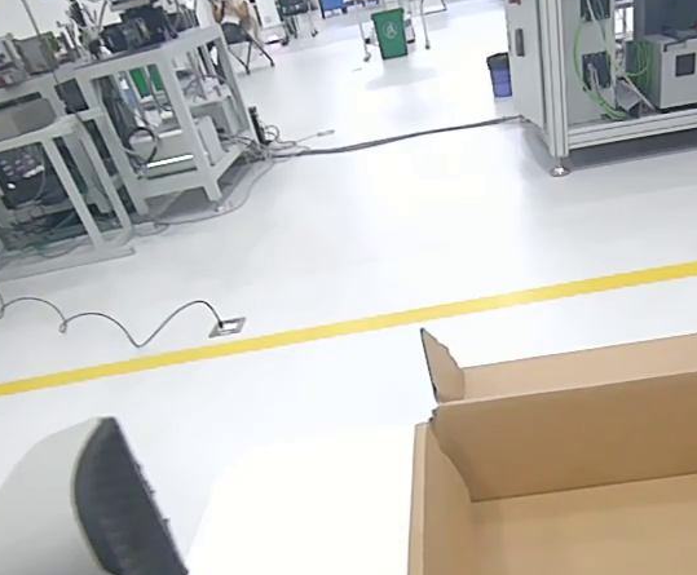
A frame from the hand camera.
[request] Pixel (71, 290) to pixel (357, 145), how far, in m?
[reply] 1.95
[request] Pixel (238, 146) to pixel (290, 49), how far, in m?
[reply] 2.99
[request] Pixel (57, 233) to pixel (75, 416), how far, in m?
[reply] 2.18
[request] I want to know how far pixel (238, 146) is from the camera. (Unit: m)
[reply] 4.28
